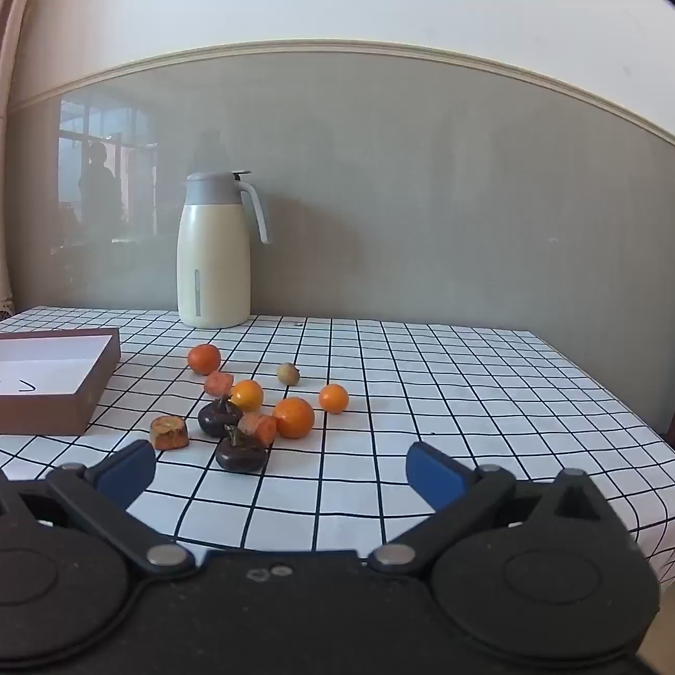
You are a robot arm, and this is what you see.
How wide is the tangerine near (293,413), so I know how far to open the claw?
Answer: The true width of the tangerine near (293,413) is 4 cm.
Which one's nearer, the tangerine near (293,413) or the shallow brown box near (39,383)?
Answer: Looking at the tangerine near (293,413) and the shallow brown box near (39,383), what sits nearer the lens is the tangerine.
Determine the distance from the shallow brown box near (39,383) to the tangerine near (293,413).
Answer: A string stretched from the shallow brown box near (39,383) to the tangerine near (293,413) would measure 35 cm.
